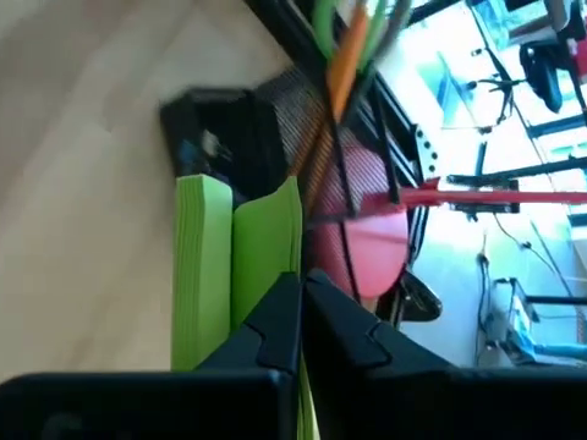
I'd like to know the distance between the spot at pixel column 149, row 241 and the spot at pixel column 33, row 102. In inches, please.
approx 3.9 in

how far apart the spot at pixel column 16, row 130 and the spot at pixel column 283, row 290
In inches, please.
Looks like 7.3 in.

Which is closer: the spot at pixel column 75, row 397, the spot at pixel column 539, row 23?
The spot at pixel column 75, row 397 is closest.

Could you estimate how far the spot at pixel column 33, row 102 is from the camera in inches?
It's about 8.0 in away.

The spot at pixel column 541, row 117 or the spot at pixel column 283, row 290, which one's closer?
The spot at pixel column 283, row 290 is nearer.

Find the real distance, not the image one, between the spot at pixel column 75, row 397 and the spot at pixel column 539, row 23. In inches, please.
They're about 146.3 in apart.

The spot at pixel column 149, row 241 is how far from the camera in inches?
Roughly 9.5 in from the viewpoint.

